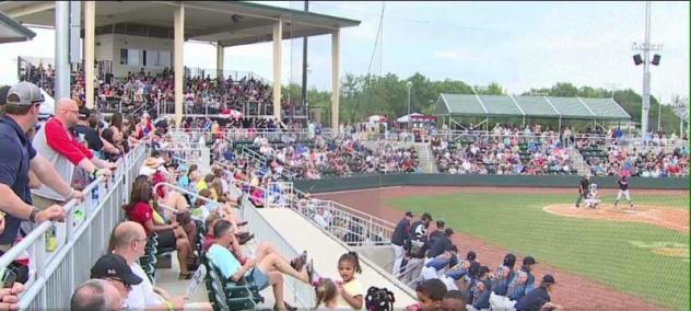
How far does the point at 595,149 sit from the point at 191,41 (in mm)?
19126

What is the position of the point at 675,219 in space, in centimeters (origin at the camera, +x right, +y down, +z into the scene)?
(832, 161, 1697)

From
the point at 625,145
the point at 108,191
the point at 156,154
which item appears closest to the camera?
the point at 108,191

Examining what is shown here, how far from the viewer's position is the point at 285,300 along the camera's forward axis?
26.4 ft

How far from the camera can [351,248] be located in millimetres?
13164

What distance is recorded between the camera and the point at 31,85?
350 cm

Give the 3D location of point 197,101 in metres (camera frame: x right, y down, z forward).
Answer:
(-5.40, -1.97, 24.52)

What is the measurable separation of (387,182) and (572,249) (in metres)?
13.2

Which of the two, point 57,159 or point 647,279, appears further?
point 647,279

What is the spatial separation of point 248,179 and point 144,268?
38.1 ft

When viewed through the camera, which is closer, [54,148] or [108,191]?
[54,148]

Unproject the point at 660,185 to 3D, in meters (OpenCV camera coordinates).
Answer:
(8.62, 0.82, 18.38)

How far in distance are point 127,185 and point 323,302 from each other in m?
4.82

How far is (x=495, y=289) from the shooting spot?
9.40 meters

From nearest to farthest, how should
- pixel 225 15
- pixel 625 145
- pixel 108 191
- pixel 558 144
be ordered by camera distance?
pixel 108 191
pixel 625 145
pixel 558 144
pixel 225 15

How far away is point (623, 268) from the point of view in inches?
585

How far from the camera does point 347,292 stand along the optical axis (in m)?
5.70

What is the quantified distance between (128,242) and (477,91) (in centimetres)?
2363

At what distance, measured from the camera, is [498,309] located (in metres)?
9.12

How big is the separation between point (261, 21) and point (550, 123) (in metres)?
15.2

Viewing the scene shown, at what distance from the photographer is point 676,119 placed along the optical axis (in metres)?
10.8

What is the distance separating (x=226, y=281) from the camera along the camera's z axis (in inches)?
249

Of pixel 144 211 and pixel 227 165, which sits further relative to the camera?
pixel 227 165
